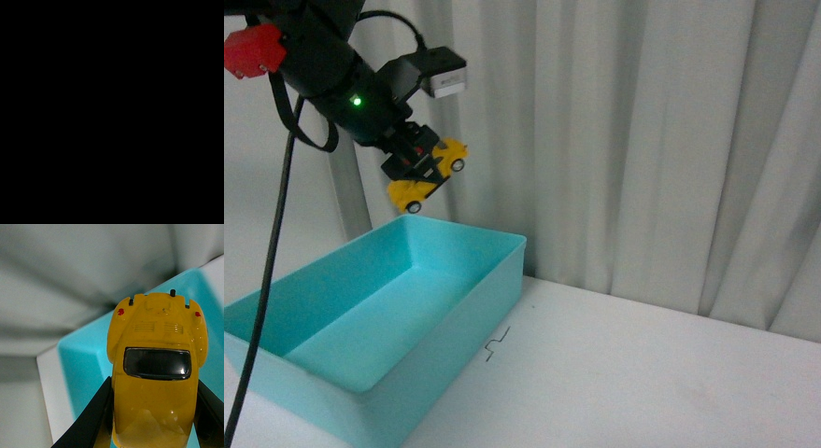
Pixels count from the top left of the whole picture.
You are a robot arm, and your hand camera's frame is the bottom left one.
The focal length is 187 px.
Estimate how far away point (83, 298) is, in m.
0.274
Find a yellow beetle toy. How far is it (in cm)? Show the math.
Location: (156, 364)
Opposite edges: (113, 368), (199, 368)
Apparent size = 199 - 113 = 86 px
Actual size ≈ 3.6 cm
Depth = focal length × actual size / apparent size = 187 × 3.6 / 86 = 7.8 cm
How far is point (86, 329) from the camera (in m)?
0.267
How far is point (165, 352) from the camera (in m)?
0.074
